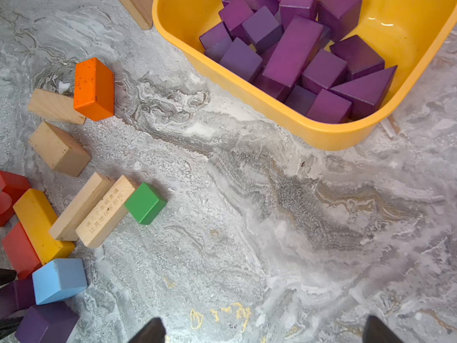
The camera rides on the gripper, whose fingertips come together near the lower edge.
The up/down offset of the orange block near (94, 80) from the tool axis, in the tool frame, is 7 cm up.
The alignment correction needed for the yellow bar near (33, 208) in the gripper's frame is 26 cm left and 5 cm down.
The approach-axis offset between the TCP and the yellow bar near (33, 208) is 17 cm.
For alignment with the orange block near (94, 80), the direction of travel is left.
